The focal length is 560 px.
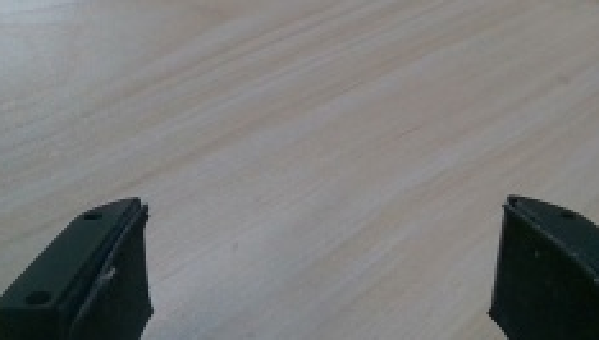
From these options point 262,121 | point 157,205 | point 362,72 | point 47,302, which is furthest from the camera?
point 362,72

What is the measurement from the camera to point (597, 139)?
230mm

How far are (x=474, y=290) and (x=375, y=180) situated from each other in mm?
45

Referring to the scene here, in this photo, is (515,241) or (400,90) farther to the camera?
(400,90)

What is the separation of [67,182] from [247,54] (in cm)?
8.1

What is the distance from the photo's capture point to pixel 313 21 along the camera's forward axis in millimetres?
221

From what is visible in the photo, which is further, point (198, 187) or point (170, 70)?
point (170, 70)

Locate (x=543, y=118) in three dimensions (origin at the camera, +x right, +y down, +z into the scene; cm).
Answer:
(9.7, -2.0, 22.7)

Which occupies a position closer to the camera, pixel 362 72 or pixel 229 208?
pixel 229 208

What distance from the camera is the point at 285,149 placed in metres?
0.18

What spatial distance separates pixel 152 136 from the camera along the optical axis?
0.537 ft

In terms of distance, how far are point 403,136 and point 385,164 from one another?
1.7cm

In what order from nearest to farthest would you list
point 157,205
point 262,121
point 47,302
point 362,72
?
point 47,302, point 157,205, point 262,121, point 362,72

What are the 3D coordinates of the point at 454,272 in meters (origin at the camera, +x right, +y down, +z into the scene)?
(0.046, 0.031, 0.166)

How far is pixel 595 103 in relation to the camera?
0.804ft

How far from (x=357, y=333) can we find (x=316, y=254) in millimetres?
25

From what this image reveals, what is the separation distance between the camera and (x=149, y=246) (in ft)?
0.47

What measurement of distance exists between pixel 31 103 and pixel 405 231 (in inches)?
4.59

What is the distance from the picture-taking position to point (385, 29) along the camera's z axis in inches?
9.15

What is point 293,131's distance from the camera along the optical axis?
182 mm

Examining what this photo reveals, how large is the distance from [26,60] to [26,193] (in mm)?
49

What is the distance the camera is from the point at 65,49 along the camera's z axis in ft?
0.57

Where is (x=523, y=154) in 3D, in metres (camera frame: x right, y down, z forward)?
(0.082, -0.005, 0.210)
